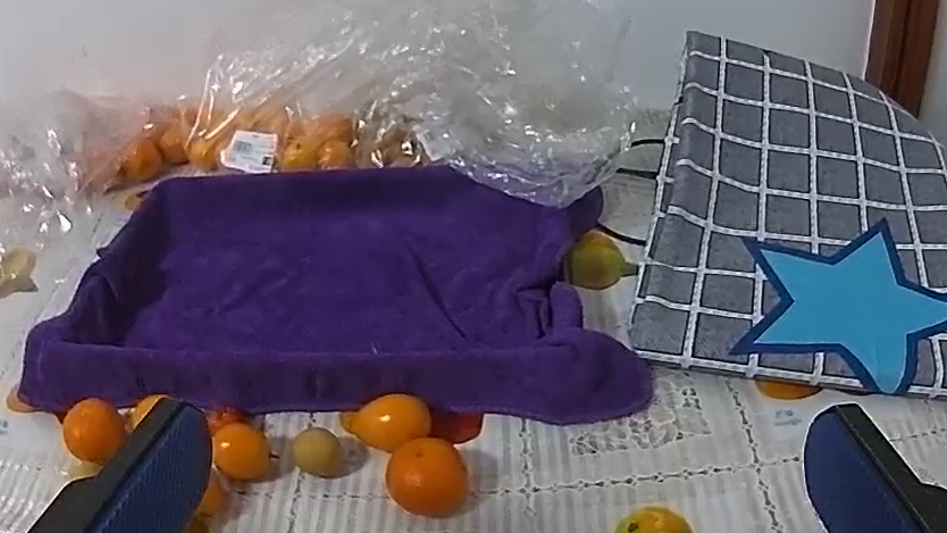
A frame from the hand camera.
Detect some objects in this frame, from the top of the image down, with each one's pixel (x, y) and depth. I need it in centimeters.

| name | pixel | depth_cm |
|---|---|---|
| orange fruit | [142, 160] | 60.8 |
| purple towel | [332, 290] | 47.2 |
| orange fruit | [384, 423] | 35.2 |
| orange fruit | [455, 429] | 37.7 |
| orange fruit | [93, 431] | 33.6 |
| orange fruit | [241, 451] | 33.5 |
| orange fruit | [427, 476] | 31.8 |

